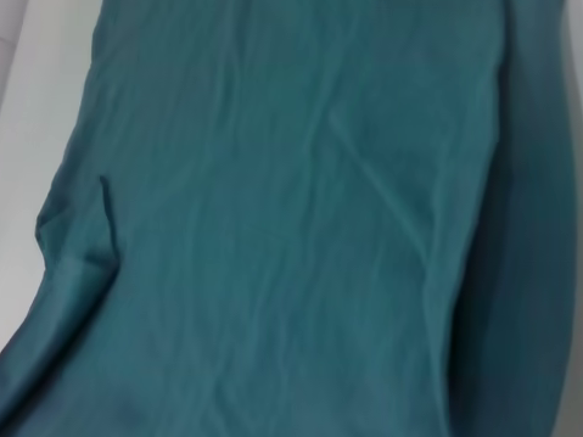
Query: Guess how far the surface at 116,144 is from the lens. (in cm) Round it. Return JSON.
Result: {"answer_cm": 58}
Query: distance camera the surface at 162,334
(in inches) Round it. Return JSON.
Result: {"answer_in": 17}
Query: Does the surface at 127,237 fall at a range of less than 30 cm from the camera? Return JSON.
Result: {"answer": false}
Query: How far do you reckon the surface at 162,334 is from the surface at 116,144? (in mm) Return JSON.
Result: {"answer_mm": 213}
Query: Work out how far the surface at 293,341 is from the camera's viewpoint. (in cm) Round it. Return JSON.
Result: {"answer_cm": 32}
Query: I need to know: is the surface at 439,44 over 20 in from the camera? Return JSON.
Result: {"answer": false}
